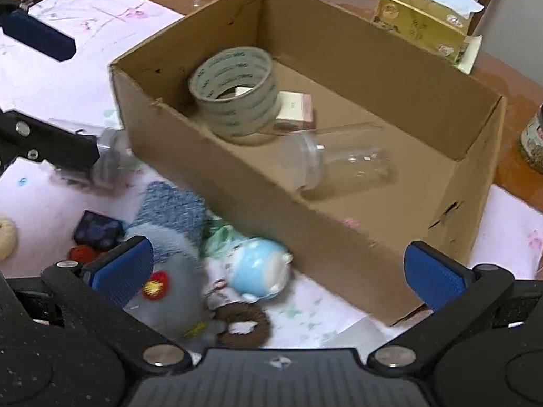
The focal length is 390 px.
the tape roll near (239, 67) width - 8 cm
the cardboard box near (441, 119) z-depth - 39 cm
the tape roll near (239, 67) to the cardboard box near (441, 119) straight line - 22 cm
